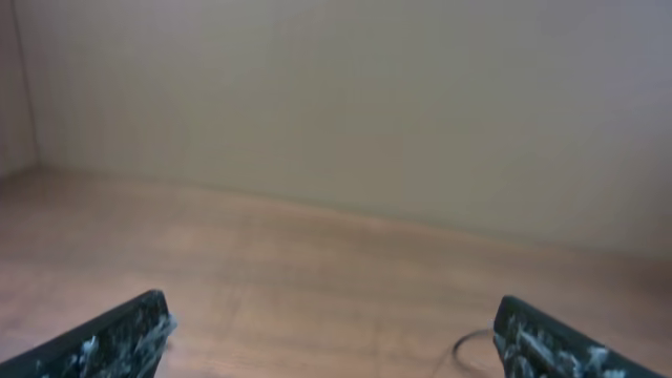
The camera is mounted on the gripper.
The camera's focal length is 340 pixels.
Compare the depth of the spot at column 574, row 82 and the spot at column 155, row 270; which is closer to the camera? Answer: The spot at column 155, row 270.
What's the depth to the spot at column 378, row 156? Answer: About 63.6 centimetres.
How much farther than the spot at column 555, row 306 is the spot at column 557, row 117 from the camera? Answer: About 8.2 centimetres.
